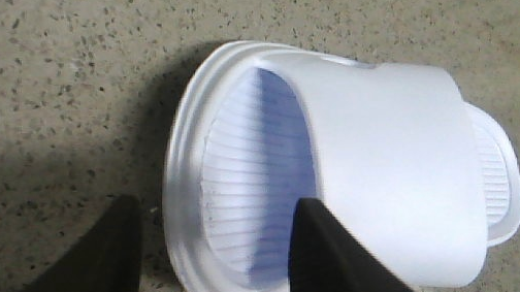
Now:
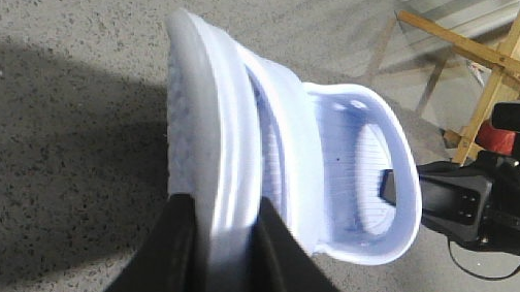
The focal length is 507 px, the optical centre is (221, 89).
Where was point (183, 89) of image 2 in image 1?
moved
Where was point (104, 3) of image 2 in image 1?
out of view
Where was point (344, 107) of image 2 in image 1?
out of view
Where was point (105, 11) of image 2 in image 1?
out of view
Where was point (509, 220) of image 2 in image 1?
out of view
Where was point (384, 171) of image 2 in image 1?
out of view
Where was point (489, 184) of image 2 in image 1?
out of view
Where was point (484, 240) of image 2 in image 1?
out of view
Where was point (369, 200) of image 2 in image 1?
out of view
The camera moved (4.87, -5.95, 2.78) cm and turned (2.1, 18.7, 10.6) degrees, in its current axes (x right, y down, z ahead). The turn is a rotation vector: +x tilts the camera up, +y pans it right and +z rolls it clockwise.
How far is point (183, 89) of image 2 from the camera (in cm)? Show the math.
Match in image 1: it moved, so can't triangulate
Depth ≈ 12.2 cm
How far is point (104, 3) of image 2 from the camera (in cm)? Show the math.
Match in image 1: out of view, so can't triangulate
Depth ≈ 30.8 cm
